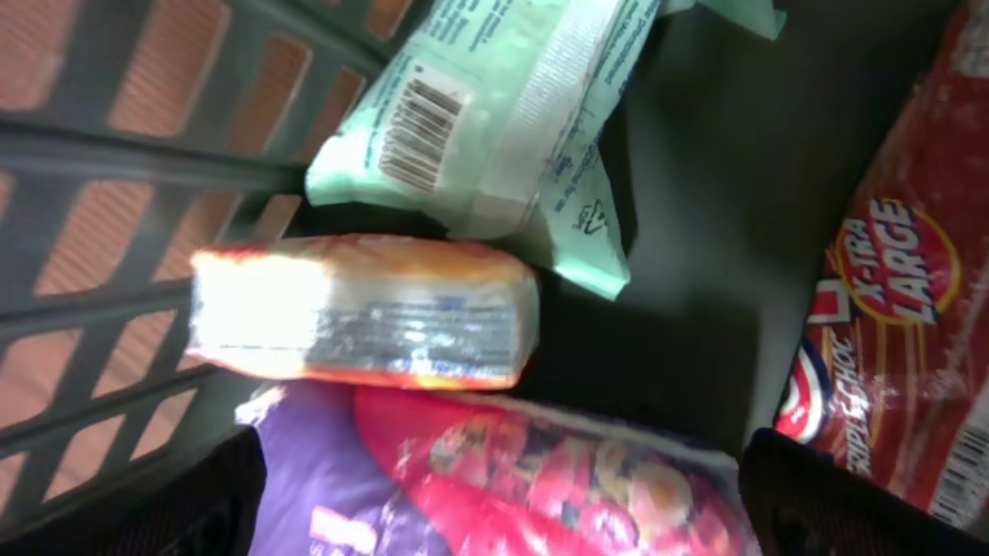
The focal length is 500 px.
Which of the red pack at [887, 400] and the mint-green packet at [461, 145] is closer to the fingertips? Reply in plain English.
Out of the mint-green packet at [461, 145] and the red pack at [887, 400], the TCP is closer to the mint-green packet.

